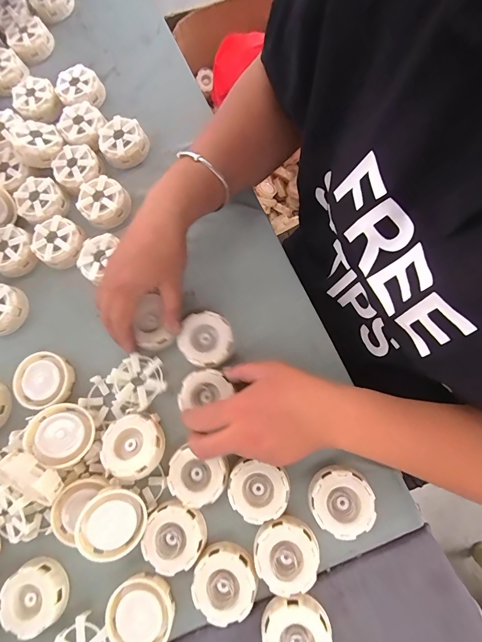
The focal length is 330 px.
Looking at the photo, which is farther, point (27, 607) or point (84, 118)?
point (84, 118)

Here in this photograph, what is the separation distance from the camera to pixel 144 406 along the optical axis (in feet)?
1.18

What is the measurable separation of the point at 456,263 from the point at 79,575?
1.501 feet

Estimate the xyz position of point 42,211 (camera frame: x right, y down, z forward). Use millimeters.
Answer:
(-251, -139, 413)

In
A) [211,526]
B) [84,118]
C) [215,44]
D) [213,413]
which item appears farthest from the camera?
[215,44]

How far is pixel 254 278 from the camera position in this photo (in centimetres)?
40.9

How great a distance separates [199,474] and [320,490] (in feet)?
0.41

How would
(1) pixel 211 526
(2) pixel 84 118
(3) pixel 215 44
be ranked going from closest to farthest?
(1) pixel 211 526, (2) pixel 84 118, (3) pixel 215 44

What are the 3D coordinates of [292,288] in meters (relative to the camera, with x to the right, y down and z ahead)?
(0.065, -0.041, 0.412)

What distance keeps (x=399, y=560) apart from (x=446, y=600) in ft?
0.17

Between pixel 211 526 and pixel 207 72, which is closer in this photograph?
pixel 211 526

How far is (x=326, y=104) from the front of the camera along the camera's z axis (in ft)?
0.95

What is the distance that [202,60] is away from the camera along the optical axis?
908 mm

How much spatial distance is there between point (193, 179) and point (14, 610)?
0.46 meters

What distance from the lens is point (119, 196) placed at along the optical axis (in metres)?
0.42

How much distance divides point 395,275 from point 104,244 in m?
0.33

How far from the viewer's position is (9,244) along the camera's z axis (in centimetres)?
40.7

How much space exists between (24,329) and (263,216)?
331mm

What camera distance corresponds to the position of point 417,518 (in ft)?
1.09

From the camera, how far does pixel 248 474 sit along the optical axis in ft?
1.09

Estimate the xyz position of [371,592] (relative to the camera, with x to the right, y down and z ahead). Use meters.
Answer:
(0.122, 0.256, 0.308)

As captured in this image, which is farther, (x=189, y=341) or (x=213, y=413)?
(x=189, y=341)

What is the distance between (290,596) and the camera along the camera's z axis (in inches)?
12.05
